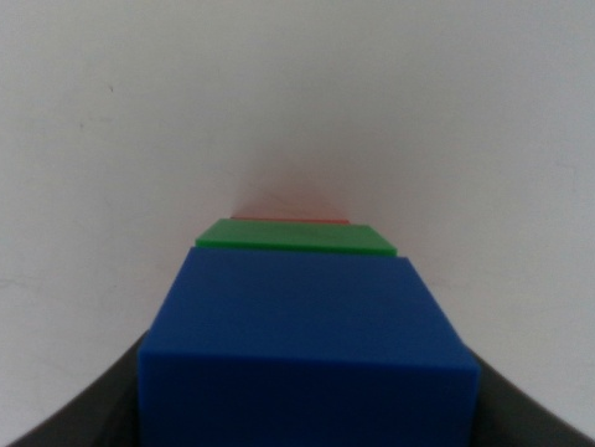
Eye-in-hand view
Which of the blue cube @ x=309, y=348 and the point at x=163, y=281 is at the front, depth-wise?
The blue cube @ x=309, y=348.
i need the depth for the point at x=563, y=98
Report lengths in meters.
About 0.24 meters.
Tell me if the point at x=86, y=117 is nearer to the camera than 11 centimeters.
No.
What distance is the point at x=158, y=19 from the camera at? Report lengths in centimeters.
About 23 centimeters.
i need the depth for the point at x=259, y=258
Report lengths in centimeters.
About 15 centimeters.
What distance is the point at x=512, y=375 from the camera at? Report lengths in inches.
About 10 inches.
